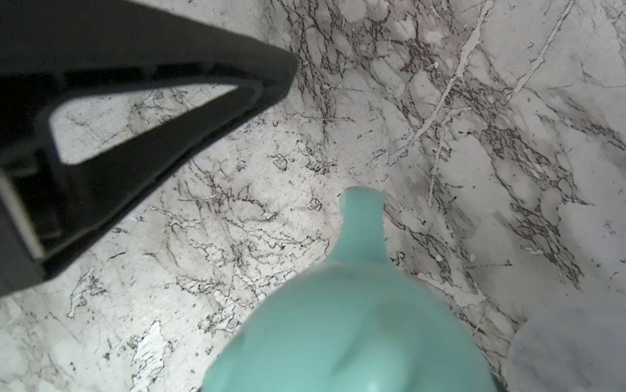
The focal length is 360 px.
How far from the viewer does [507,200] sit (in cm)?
24.6

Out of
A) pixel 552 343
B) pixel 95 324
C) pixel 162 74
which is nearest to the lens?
pixel 162 74

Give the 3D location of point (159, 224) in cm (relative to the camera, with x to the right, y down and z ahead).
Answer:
(-10.4, 1.8, 25.9)

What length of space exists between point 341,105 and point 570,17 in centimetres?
20.2

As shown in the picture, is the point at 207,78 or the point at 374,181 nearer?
the point at 207,78

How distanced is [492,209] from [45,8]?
25.3 cm

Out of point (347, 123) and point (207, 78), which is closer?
point (207, 78)

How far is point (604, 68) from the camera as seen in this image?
26.0 centimetres

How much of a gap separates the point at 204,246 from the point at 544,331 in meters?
0.24

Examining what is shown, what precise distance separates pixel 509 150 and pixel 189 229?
9.29 inches

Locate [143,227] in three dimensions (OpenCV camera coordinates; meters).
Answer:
(-0.114, 0.020, 0.259)

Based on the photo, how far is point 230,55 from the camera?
87 mm

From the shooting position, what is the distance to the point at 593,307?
0.747 ft

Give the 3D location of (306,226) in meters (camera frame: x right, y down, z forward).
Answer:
(-0.004, 0.020, 0.252)

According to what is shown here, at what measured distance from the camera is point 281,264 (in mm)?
248

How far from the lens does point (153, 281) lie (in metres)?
0.25

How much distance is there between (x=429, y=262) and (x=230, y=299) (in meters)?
0.14

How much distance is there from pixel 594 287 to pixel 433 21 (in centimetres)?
21.9

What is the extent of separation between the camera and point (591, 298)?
0.751ft

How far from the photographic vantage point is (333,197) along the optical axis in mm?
254

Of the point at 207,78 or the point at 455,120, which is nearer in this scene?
the point at 207,78

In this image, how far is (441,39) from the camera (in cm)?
27.3

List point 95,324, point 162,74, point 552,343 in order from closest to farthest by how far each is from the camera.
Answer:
1. point 162,74
2. point 552,343
3. point 95,324
